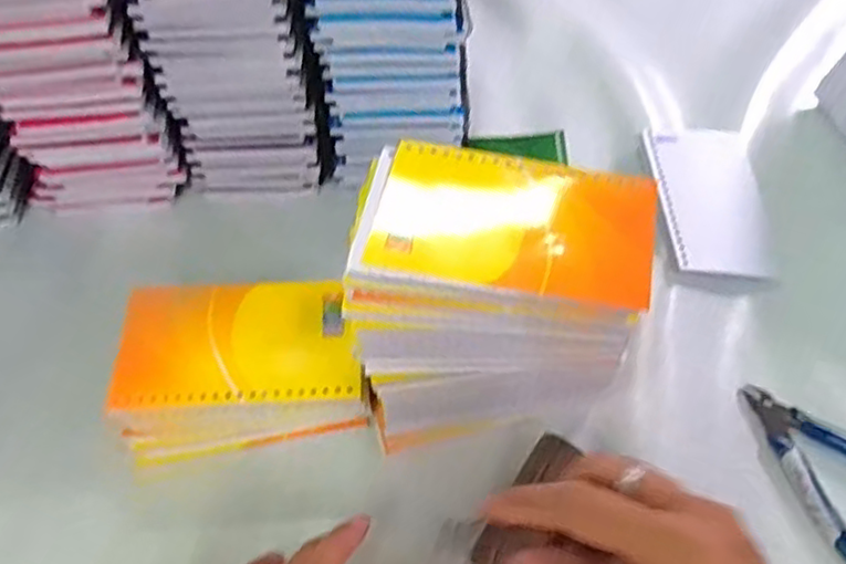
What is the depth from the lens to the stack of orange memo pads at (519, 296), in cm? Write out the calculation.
Opposite edges: (342, 288), (653, 288)
Physical span parallel to the image plane: about 16.8 cm
Span in the image = 653 - 342 = 311 px
Focal length: about 730 px
Distance from the camera = focal length * physical span / span in the image = 730 * 16.8 / 311 = 39.4 cm
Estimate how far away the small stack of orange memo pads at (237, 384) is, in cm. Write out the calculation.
Opposite edges: (105, 400), (367, 400)
Physical span parallel to the image plane: about 15.1 cm
Span in the image = 367 - 105 = 262 px
Distance from the camera = focal length * physical span / span in the image = 730 * 15.1 / 262 = 42.1 cm
